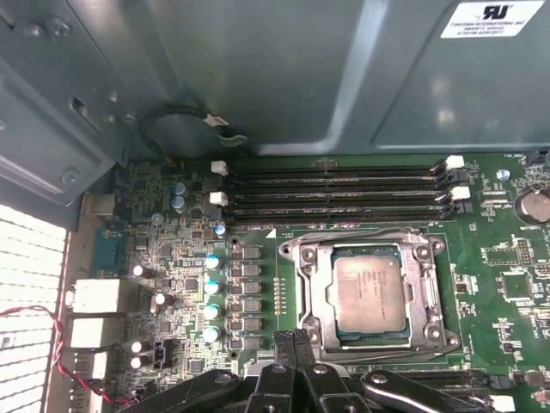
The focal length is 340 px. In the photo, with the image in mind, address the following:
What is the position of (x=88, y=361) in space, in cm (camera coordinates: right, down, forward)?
(-9.8, 8.1, 18.0)

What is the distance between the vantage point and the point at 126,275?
20.7 cm

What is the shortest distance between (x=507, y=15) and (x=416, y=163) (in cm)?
11.2

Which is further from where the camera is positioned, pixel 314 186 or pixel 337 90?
pixel 314 186

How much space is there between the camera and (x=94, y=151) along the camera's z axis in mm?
159

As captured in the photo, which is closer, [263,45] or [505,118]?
[263,45]

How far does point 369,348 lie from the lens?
0.629 ft

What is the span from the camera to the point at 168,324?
19.9cm

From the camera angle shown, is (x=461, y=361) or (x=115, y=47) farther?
(x=461, y=361)

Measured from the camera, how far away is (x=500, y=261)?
0.687 feet

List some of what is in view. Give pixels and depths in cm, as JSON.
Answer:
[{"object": "cpu", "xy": [369, 293], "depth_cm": 19.7}]

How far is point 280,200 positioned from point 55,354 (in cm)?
14.5

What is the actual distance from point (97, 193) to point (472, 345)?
9.29 inches

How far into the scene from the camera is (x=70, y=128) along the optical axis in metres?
0.14

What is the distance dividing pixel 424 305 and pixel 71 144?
200 mm

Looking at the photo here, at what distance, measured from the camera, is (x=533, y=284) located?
0.675 feet

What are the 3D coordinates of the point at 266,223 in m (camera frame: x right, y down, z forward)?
(-0.004, 0.008, 0.216)

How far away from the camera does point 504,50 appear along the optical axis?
0.460 feet
